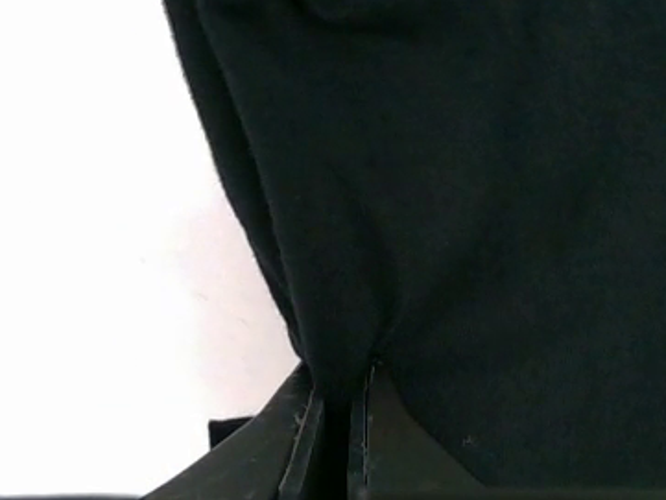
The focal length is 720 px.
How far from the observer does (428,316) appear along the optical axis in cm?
15.4

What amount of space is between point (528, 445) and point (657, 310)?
0.043m

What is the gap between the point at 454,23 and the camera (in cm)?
16.1

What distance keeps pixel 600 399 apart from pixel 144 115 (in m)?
0.149

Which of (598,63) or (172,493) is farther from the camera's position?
(598,63)

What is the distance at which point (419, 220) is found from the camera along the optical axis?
6.11 inches

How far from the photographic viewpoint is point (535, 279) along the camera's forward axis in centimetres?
15.8

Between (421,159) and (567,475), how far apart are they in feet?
0.258

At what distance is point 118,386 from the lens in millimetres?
235

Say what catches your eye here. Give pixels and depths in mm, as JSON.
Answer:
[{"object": "black cloth", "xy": [552, 176], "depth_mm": 160}]

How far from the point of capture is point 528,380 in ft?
0.511

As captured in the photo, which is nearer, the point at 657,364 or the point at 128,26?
the point at 657,364

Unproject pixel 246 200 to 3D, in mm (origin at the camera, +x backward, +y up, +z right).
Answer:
(-146, 10, -17)

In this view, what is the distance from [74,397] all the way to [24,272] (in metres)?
0.044

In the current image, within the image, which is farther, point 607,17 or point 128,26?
point 128,26

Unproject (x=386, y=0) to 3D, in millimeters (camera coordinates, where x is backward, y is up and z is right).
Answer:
(-159, 54, 12)

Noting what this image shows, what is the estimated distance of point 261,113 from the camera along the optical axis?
0.489 ft

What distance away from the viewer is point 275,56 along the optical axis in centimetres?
15.5
